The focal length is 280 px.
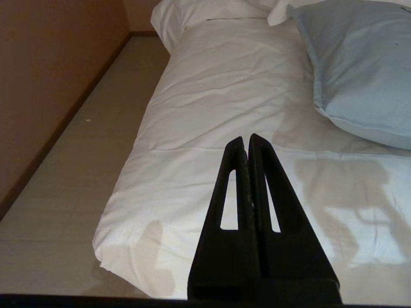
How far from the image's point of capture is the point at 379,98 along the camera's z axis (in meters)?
0.374

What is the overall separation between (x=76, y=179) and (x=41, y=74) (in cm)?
52.8

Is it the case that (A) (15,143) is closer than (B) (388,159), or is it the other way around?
(B) (388,159)

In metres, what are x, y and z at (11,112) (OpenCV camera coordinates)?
(-0.797, -0.172, 1.200)

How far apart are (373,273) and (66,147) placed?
4.698 feet

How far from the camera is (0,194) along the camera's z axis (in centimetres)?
116.3

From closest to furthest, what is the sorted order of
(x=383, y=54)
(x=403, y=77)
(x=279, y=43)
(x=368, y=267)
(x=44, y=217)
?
(x=368, y=267) → (x=403, y=77) → (x=383, y=54) → (x=279, y=43) → (x=44, y=217)

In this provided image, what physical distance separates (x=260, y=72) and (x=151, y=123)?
12.06 inches

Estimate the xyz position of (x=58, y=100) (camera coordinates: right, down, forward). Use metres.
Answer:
(-0.750, -0.275, 1.487)

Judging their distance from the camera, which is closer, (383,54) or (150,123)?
(383,54)

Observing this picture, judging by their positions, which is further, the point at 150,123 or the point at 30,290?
the point at 30,290

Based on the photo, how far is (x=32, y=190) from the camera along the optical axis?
127.0 cm

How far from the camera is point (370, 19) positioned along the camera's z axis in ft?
1.639

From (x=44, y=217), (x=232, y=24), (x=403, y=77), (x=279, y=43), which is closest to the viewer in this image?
(x=403, y=77)

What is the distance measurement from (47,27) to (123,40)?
861mm

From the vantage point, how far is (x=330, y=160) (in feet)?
1.488

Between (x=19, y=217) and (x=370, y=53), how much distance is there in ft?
4.382

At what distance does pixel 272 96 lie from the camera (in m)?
0.604

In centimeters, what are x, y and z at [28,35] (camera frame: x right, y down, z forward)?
(-77.4, -52.2, 127.8)

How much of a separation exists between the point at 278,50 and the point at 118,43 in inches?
65.71

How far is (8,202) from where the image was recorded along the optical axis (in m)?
1.199

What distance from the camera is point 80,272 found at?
100.2 cm

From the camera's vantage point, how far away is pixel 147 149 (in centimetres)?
51.3
